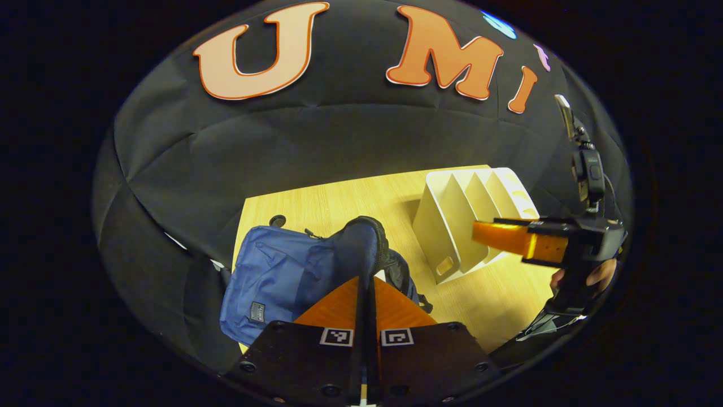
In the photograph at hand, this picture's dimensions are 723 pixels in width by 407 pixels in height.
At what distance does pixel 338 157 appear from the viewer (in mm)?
547

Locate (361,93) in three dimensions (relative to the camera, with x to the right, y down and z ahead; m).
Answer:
(0.001, -0.309, 0.357)

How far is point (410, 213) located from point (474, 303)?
1.228 feet

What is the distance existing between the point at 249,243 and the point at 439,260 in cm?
44.1

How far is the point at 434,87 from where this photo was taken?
0.356 meters

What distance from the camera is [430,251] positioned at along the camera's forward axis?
16.92 inches

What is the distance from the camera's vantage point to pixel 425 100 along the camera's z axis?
0.399 m

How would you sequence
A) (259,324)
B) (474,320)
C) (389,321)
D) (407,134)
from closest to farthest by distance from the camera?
(389,321), (259,324), (474,320), (407,134)

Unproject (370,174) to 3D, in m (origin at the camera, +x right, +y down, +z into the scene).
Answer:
(0.036, -0.135, 0.659)

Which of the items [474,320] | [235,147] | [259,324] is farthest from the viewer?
[235,147]

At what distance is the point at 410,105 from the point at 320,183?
424 mm

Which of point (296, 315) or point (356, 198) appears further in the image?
point (356, 198)

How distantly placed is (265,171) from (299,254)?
34.6 centimetres

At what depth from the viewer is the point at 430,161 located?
65.7 cm

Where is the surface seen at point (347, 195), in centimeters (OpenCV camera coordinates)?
(-4.6, -4.1, 61.7)

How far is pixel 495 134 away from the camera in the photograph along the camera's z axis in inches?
21.61

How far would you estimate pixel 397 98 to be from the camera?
0.385m

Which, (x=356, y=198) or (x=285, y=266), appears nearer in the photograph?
(x=285, y=266)

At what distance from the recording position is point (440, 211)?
363 mm

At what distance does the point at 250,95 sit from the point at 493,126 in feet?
2.699

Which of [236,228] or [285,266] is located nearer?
[285,266]

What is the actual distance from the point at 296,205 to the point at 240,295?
0.384m

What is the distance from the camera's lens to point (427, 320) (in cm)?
7.7
